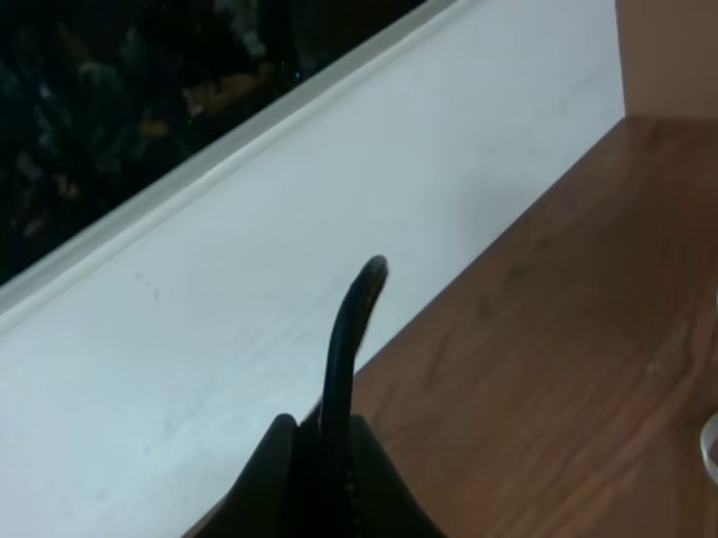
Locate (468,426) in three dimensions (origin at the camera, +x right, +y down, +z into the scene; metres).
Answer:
(0.130, 0.190, 0.596)

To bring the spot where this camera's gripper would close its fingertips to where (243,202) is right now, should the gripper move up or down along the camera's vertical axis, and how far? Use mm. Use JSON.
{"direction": "up", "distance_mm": 109}

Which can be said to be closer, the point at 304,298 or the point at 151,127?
the point at 304,298

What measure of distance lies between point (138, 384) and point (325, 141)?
354 millimetres

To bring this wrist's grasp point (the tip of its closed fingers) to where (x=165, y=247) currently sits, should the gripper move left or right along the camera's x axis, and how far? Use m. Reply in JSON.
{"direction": "left", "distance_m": 0.196}

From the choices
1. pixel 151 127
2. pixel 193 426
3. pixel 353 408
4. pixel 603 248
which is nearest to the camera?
pixel 193 426

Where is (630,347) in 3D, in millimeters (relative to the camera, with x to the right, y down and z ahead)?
(321, 94, 603)

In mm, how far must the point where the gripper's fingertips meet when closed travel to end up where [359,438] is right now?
17

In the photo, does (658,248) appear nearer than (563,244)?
Yes

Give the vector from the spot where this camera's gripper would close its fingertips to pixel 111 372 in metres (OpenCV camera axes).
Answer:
(-0.256, 0.077, 0.403)

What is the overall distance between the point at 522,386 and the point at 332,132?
38.8cm

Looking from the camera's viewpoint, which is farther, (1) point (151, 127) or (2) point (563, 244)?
(1) point (151, 127)

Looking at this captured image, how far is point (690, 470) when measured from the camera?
48.2 cm

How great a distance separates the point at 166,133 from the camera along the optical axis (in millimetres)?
1952

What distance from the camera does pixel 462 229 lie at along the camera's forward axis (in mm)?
786

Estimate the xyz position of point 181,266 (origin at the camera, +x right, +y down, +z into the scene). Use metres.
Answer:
(-0.193, -0.002, 0.514)

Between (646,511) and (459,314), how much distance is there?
13.31 inches

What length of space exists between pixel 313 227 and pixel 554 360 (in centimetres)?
34.3

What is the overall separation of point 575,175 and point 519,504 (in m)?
0.612

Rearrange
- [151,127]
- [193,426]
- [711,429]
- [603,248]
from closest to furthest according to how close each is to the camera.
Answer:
[711,429]
[193,426]
[603,248]
[151,127]

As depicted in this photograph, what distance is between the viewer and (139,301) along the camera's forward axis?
1.629 feet

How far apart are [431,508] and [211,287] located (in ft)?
1.129

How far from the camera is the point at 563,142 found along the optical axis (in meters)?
0.891

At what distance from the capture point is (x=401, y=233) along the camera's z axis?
2.317 feet

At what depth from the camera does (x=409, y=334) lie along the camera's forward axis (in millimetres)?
751

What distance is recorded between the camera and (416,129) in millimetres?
669

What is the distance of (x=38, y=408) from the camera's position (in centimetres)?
46.1
